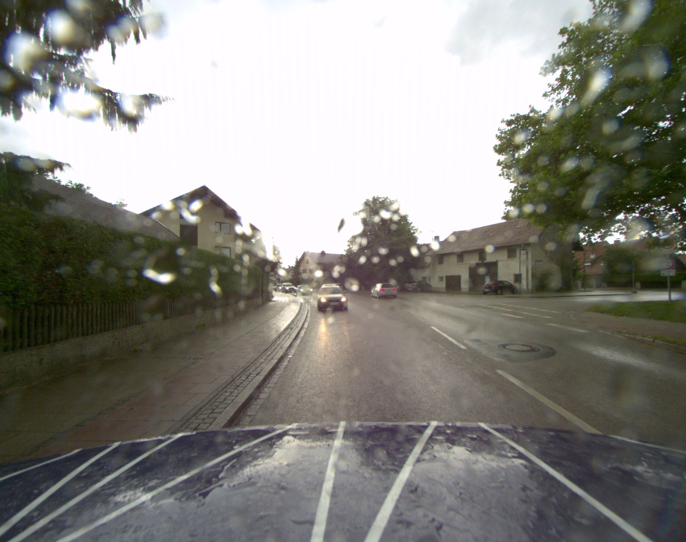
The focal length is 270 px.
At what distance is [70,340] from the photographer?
14.8 feet

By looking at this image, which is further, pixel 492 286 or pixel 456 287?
pixel 456 287

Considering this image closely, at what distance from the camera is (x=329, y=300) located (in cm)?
1523

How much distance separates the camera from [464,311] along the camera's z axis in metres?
13.8

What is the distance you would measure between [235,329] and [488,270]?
30.8 meters

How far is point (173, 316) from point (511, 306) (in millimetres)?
16526

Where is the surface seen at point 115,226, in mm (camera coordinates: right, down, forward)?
(-7990, -1551, 9607)

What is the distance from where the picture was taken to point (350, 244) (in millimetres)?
46136

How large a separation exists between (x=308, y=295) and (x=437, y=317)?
27393mm

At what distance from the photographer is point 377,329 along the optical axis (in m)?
9.39

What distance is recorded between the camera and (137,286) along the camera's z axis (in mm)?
6034

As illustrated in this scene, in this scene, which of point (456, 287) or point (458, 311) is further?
point (456, 287)

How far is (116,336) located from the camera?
541 centimetres

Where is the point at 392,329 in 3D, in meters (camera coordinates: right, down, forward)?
(1.72, 2.05, 9.33)

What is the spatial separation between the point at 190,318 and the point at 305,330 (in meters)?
3.72

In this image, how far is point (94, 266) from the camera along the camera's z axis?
4.97 m

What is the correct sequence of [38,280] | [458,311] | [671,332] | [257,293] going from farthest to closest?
1. [257,293]
2. [458,311]
3. [671,332]
4. [38,280]

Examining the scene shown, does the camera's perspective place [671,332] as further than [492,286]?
No

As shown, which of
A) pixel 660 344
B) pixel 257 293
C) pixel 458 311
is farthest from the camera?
pixel 257 293

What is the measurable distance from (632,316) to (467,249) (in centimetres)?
2470

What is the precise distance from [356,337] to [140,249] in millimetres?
5990

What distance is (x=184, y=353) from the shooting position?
602 cm

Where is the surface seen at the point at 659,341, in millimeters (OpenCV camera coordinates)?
(6797, 1526, 5708)
